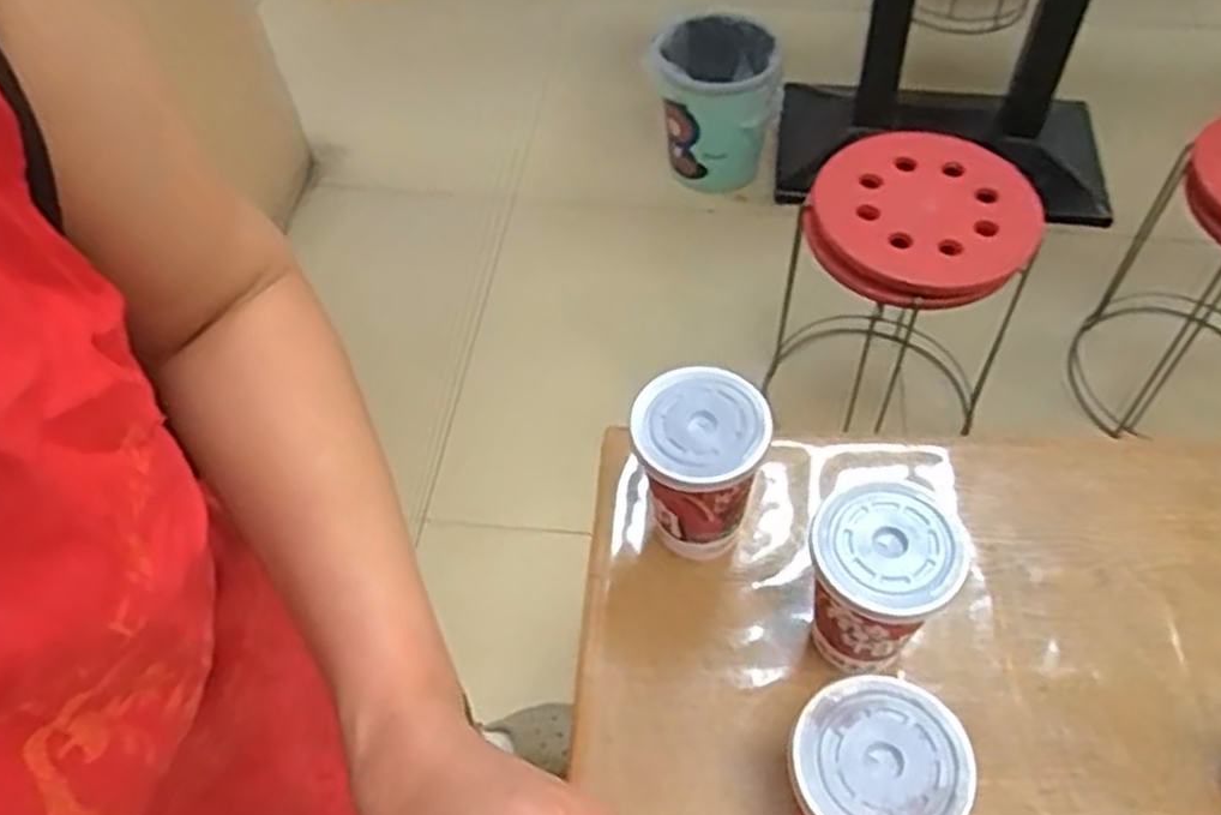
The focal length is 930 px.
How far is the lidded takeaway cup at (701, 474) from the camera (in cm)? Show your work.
Opposite edges: (701, 366), (701, 559)
True span: about 12.8 cm
Span in the image = 559 - 366 = 193 px
Distance from the camera = focal length * true span / span in the image = 930 * 12.8 / 193 = 61.7 cm
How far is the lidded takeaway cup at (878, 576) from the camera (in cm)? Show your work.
Opposite edges: (878, 480), (878, 668)
True span: about 11.6 cm
Span in the image = 668 - 480 = 188 px
Distance from the camera = focal length * true span / span in the image = 930 * 11.6 / 188 = 57.4 cm
